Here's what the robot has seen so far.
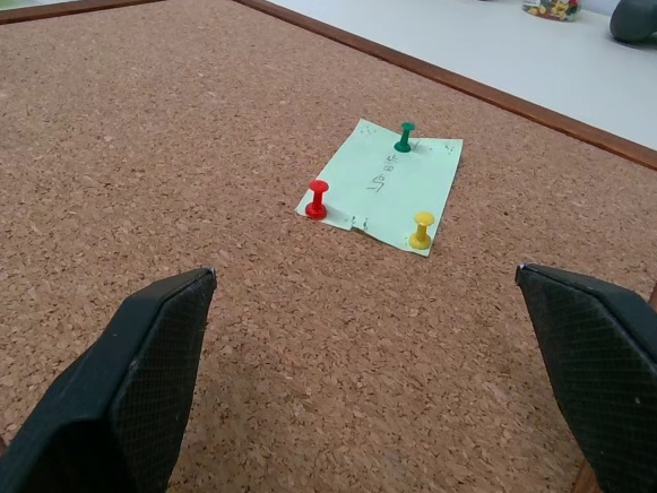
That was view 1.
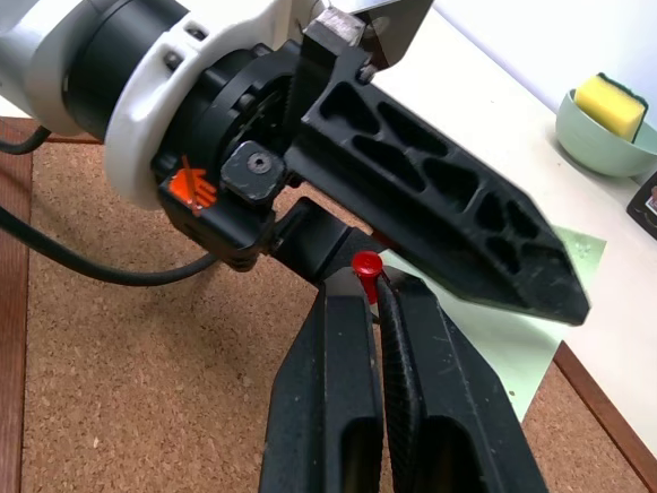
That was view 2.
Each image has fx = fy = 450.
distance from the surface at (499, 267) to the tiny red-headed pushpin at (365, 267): 3 cm
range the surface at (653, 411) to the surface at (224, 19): 32 cm
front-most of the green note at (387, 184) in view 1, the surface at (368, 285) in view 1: the surface at (368, 285) in view 1
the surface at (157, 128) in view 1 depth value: 20 cm
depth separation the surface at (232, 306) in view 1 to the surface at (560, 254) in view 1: 3 cm
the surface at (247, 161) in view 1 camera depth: 18 cm
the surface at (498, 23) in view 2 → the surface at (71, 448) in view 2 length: 80 cm
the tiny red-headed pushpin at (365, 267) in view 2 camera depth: 9 cm
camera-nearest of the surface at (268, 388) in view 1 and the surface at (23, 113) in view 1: the surface at (268, 388) in view 1
